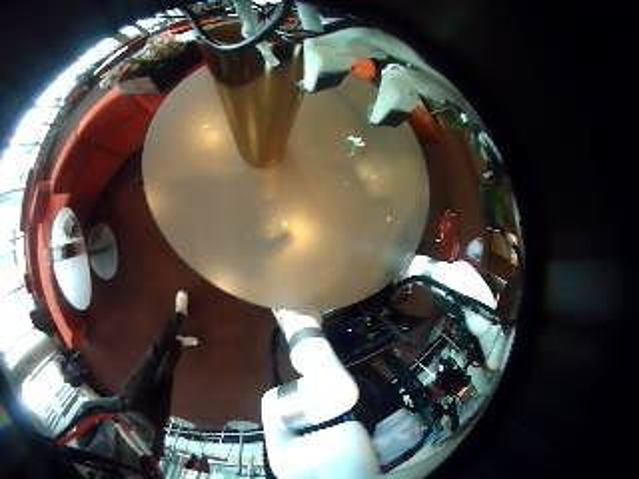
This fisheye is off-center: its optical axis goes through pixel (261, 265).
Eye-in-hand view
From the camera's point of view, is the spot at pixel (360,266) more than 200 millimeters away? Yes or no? Yes
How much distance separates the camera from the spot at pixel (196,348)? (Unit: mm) 1365 millimeters.
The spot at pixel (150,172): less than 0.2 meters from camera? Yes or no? No
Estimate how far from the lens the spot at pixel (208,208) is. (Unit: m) Maybe 0.307 meters.
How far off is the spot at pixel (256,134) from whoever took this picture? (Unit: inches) About 6.4 inches.
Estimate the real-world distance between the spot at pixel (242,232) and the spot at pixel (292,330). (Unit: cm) The distance is about 26.5 centimeters.
